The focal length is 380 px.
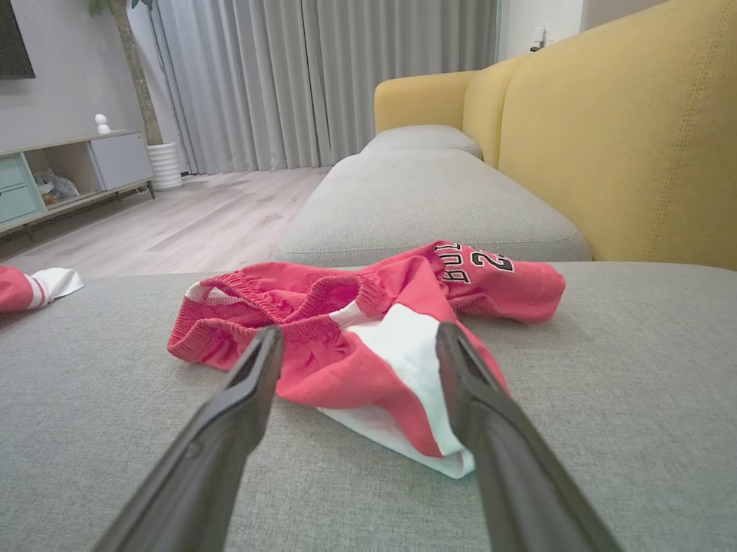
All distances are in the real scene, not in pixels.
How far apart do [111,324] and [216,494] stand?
14.19 inches

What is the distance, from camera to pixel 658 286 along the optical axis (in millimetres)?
375

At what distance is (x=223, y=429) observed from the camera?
69 millimetres

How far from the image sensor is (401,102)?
2.676 m

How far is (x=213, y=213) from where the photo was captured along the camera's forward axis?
2.322 m

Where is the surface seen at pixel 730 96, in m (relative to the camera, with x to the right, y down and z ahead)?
(0.430, -0.214, 0.461)

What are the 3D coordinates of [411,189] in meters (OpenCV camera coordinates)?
(0.093, -0.186, 0.843)

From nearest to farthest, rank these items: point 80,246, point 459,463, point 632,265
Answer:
point 459,463 < point 632,265 < point 80,246

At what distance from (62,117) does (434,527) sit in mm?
3281

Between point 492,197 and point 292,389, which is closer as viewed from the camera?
point 292,389

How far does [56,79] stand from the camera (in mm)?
2411

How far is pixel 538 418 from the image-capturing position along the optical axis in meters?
0.219

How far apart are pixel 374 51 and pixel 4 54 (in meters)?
2.476

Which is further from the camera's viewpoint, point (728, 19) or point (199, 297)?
point (728, 19)

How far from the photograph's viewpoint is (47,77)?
7.681ft

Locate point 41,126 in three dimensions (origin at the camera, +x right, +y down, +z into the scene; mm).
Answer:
(-2040, -943, 2305)

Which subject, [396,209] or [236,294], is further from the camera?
[396,209]

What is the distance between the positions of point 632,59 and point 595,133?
126 millimetres

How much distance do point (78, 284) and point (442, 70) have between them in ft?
11.207

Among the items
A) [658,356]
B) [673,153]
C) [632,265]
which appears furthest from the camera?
[673,153]

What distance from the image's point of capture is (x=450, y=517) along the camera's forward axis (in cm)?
17.0

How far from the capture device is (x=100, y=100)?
2.759 m

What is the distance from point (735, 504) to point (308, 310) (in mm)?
252
